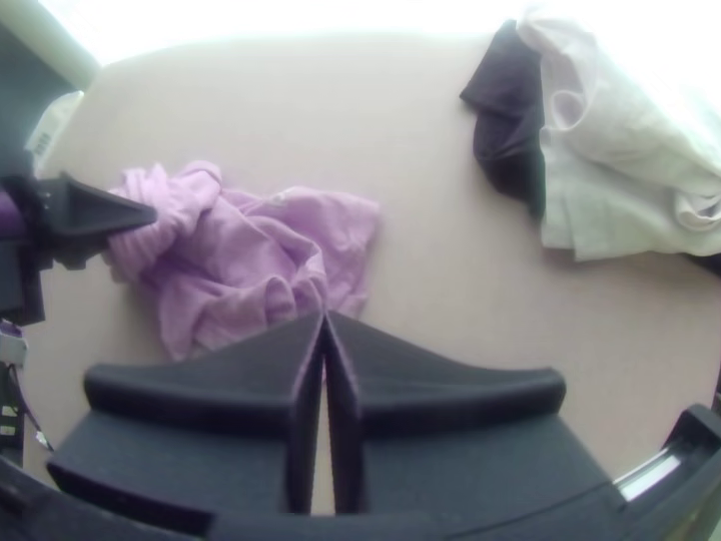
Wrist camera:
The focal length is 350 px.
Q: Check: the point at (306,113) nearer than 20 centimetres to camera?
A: no
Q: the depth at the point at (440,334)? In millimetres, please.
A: about 258 millimetres
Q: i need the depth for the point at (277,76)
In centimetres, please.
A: about 37.8 centimetres
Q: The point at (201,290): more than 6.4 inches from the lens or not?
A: yes
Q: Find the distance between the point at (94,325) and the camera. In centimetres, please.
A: about 34.9 centimetres
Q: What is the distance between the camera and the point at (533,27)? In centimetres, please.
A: about 20.2 centimetres
